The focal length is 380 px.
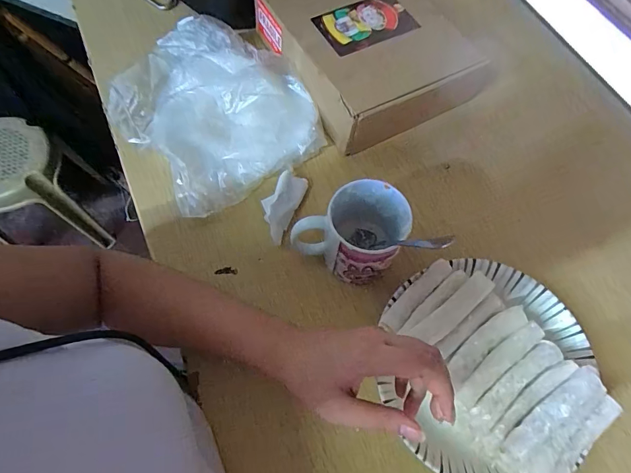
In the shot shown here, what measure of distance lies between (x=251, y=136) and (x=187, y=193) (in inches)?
4.19

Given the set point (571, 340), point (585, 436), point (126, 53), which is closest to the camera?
point (585, 436)

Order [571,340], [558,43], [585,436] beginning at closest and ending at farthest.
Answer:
[585,436] → [571,340] → [558,43]

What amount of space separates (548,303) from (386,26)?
393 millimetres

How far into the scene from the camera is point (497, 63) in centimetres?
58.5

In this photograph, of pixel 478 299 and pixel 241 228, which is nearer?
pixel 478 299

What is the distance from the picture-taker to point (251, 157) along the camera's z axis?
47.0 cm

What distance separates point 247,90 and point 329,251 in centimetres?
24.6

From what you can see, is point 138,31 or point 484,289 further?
point 138,31

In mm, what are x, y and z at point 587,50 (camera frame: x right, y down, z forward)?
(805, -550, 1134)

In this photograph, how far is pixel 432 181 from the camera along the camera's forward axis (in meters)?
0.498

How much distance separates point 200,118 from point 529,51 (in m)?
0.520

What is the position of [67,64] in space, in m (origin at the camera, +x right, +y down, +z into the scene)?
(-0.807, -0.561, 1.272)

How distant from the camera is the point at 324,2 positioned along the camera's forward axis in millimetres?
557

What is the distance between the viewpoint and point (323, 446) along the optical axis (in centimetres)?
36.5

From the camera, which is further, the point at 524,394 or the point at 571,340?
the point at 571,340

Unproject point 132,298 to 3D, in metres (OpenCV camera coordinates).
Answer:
(-0.173, 0.059, 0.366)

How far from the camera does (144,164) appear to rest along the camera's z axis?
1.627 feet

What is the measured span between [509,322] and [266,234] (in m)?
0.272

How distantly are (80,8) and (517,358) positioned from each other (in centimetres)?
83.4

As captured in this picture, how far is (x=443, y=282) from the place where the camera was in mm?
391

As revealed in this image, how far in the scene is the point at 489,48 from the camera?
591 mm

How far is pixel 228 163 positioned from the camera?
0.475 meters
